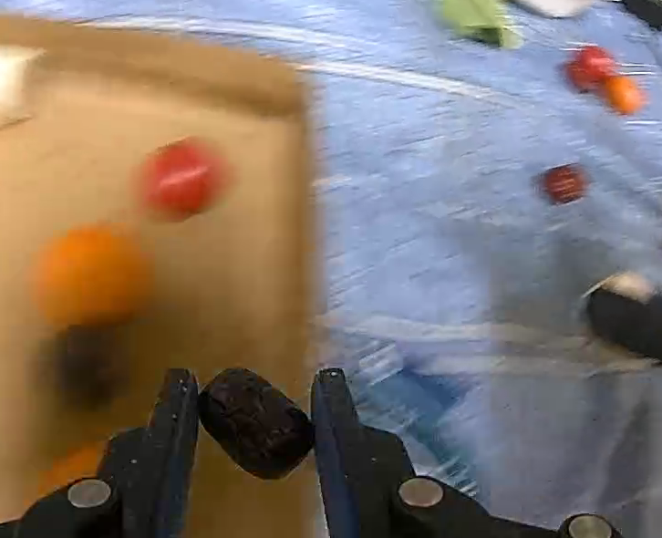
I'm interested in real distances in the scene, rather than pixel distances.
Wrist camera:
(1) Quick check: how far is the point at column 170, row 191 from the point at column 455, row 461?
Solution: 0.153 metres.
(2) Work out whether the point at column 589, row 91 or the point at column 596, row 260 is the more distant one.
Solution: The point at column 589, row 91.
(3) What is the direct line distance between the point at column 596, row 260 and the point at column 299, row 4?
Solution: 0.225 metres.
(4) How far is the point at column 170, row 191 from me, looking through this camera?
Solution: 0.204 metres.
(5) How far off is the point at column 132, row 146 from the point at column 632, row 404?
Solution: 0.274 metres.
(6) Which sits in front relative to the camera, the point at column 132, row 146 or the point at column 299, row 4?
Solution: The point at column 132, row 146.
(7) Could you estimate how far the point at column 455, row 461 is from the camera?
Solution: 0.210 metres.
